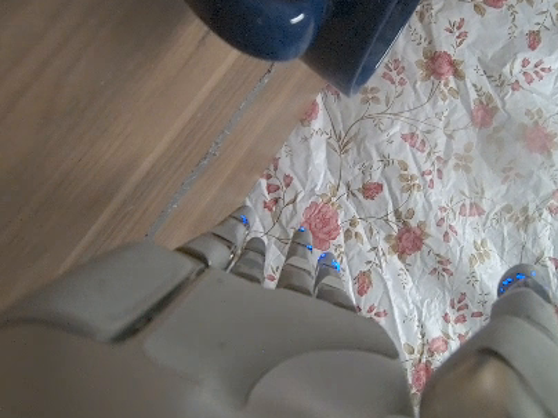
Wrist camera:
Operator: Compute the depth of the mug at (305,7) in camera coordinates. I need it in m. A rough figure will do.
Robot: 0.08 m
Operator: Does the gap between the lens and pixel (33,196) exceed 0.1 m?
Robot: Yes
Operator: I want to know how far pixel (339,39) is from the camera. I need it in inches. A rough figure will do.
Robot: 4 in
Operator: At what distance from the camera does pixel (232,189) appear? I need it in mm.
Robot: 476 mm
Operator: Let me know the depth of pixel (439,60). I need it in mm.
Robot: 561 mm
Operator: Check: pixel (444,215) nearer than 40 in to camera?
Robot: Yes
